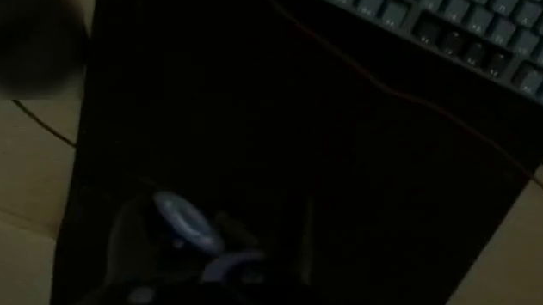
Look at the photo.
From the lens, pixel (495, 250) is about 59.0 centimeters away.
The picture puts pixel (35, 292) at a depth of 78.0 centimeters.
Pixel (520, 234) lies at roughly 57.1 centimeters from the camera.
